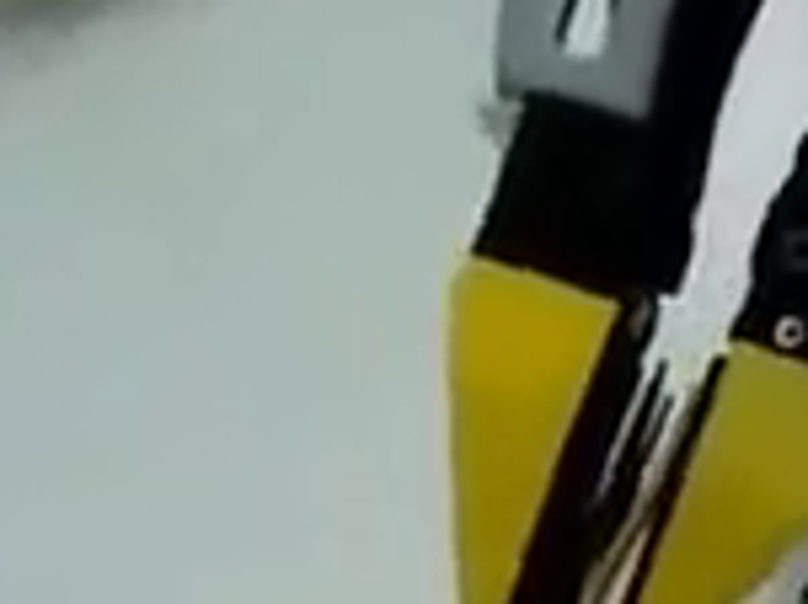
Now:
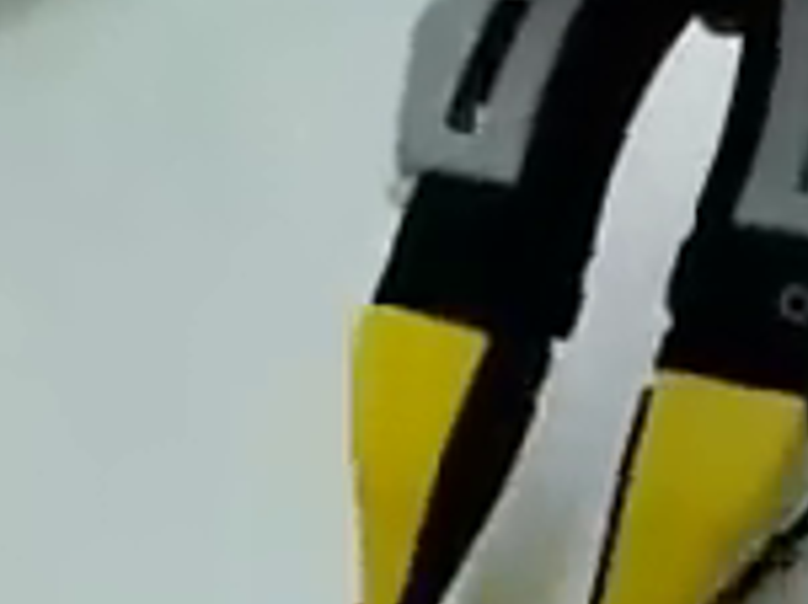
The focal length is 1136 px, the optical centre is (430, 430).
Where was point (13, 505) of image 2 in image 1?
[43, 553]
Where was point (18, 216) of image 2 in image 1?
[56, 250]
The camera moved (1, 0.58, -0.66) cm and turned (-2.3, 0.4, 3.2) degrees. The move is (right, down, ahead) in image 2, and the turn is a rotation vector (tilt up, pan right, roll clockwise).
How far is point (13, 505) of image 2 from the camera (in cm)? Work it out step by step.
In image 1: (43, 553)
Lens distortion: too large to triangulate
Estimated depth ≈ 27.1 cm
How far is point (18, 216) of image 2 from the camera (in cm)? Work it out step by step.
In image 1: (56, 250)
Lens distortion: too large to triangulate
Estimated depth ≈ 38.8 cm
